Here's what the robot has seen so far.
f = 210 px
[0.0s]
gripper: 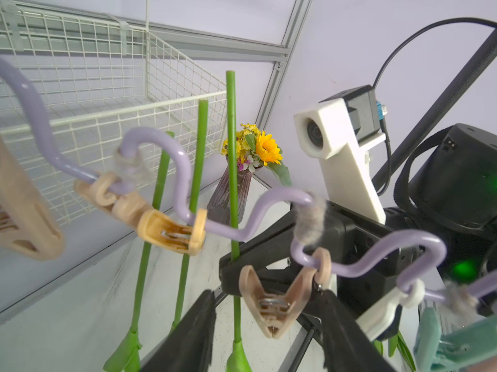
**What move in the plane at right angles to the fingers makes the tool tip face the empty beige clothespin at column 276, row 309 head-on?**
Right by 0.003m, down by 0.020m.

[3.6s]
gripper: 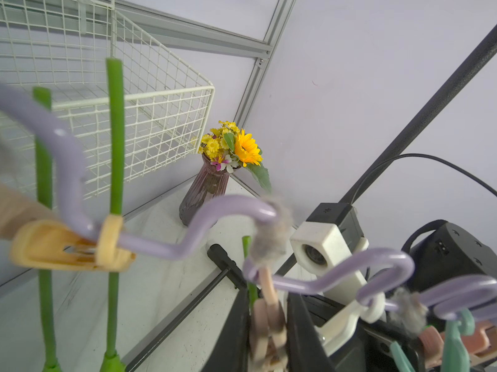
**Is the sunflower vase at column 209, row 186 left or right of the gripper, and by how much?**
Left by 0.140m.

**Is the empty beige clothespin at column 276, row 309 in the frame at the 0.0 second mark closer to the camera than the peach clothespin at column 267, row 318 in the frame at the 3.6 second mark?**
Nope.

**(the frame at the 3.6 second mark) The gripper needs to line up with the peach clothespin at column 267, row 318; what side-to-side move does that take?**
Left by 0.001m.

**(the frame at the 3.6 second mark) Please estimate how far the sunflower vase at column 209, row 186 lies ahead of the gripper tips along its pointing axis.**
About 0.364m.

